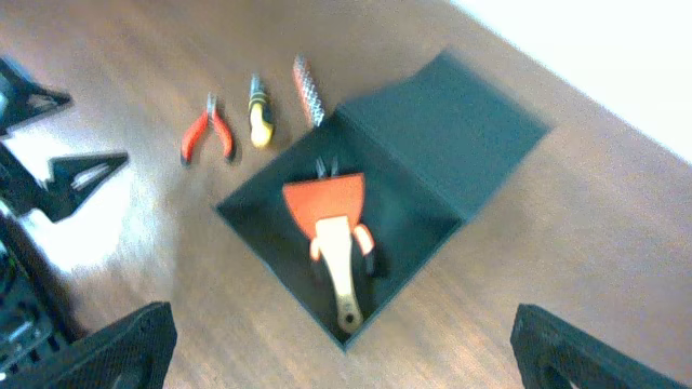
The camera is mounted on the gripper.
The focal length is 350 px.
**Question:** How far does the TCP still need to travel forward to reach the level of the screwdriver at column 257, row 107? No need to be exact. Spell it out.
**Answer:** Forty-one centimetres

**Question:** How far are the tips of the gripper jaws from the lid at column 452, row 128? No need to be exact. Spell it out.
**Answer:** Forty-three centimetres

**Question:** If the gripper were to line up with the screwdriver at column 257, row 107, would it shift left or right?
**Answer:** Left

